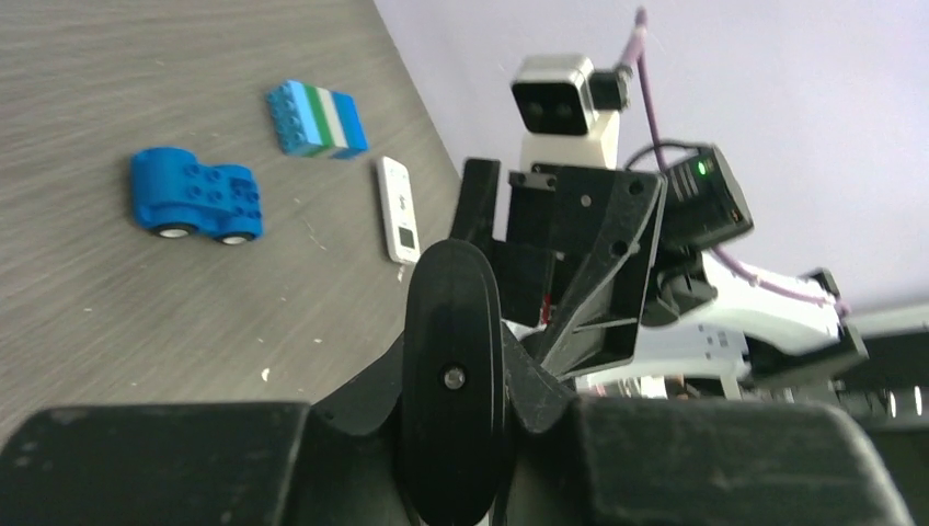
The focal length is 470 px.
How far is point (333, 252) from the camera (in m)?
0.487
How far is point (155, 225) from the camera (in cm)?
31.5
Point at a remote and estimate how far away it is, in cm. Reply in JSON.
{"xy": [401, 232], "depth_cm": 57.0}
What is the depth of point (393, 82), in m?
0.699
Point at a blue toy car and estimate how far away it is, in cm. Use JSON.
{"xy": [195, 197], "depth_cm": 32.3}
